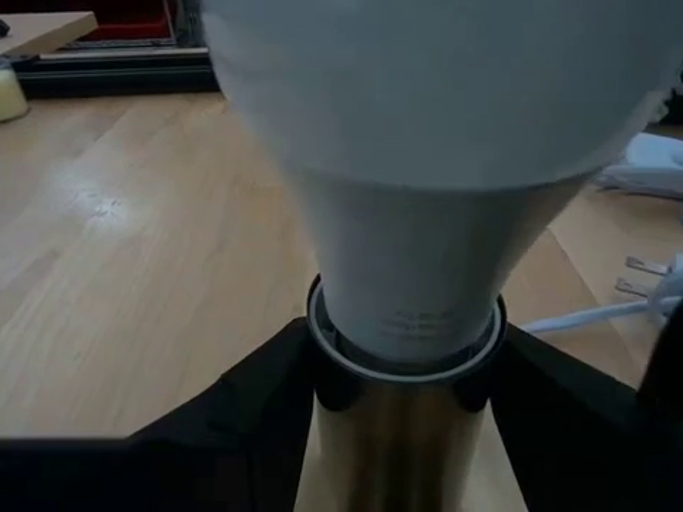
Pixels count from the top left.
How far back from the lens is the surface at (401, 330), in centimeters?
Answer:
I'd estimate 7.5 centimeters.
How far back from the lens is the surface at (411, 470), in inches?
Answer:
About 3.9 inches.
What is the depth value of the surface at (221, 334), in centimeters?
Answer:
Depth: 19.3 centimeters.
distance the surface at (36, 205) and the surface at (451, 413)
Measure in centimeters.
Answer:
About 29.0 centimeters.
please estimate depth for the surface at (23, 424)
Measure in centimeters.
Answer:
The camera is 16.2 centimeters from the surface at (23, 424).
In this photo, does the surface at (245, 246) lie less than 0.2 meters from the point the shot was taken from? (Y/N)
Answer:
N.
